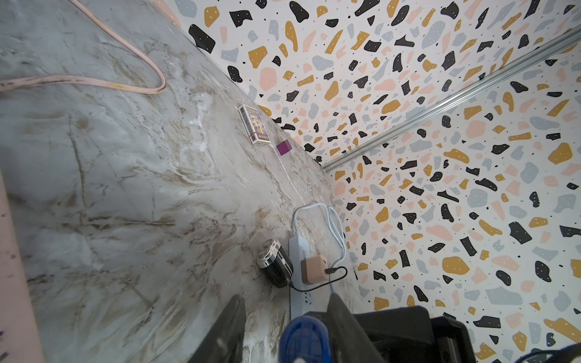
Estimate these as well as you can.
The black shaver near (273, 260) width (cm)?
4.9 centimetres
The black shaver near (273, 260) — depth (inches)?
12.8 inches
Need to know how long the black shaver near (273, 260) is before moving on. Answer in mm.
74 millimetres
